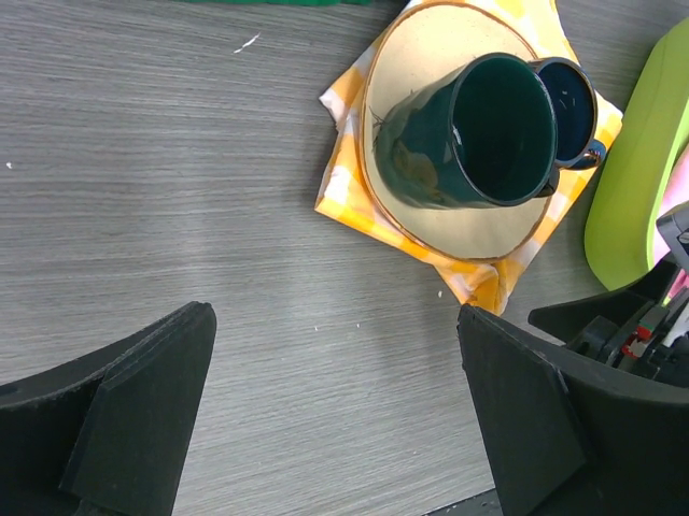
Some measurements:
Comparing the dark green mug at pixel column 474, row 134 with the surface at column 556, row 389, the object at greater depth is the dark green mug at pixel column 474, row 134.
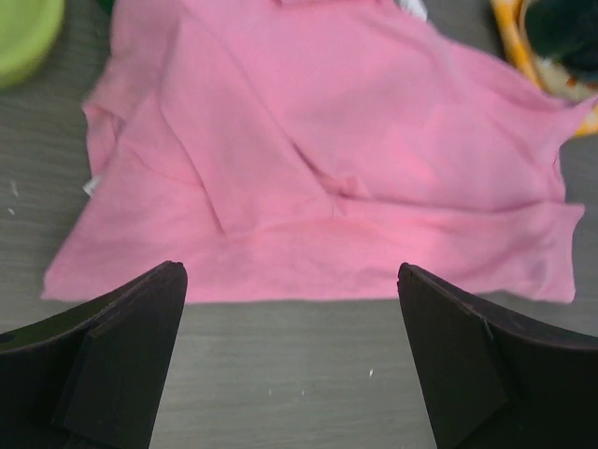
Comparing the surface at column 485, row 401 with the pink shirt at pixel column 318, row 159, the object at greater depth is the pink shirt at pixel column 318, row 159.
